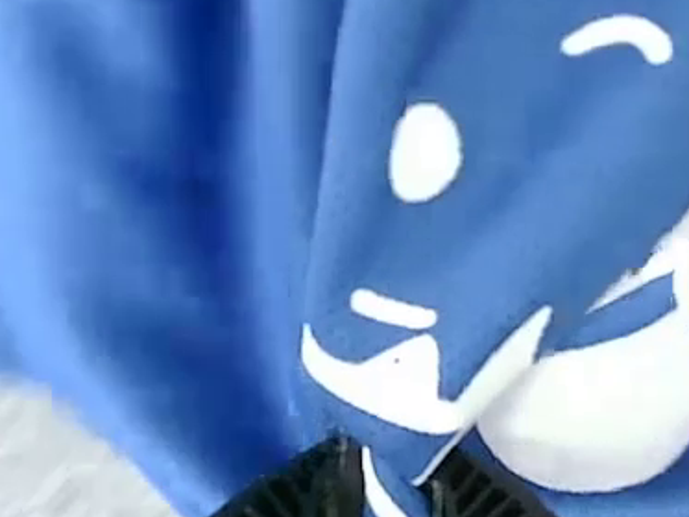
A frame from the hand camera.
Depth to the spot at column 403, row 100, please.
(a) 55 cm
(b) 13 cm
(c) 27 cm
-> b
depth of the blue shirt @ column 586, row 163
(a) 9 cm
(b) 6 cm
(c) 4 cm
(d) 13 cm
-> d
Say how far the blue shirt @ column 586, row 163 is from the spot at column 355, row 405.
(a) 4 cm
(b) 3 cm
(c) 5 cm
-> c
Is the spot at column 597, row 168 at less than 6 cm from the camera?
(a) No
(b) Yes
-> a
From the camera, how far is the spot at column 28, row 174?
(a) 28 cm
(b) 15 cm
-> b
So how far is the spot at column 403, row 100 from the spot at column 597, row 168?
(a) 3 cm
(b) 5 cm
(c) 7 cm
(d) 11 cm
-> a
Estimate the camera's range to the spot at column 100, row 298.
(a) 27 cm
(b) 9 cm
(c) 15 cm
(d) 48 cm
-> c
how far is the spot at column 410, row 396 from the spot at column 71, row 504 in real life
(a) 22 cm
(b) 77 cm
(c) 42 cm
(d) 12 cm
-> d
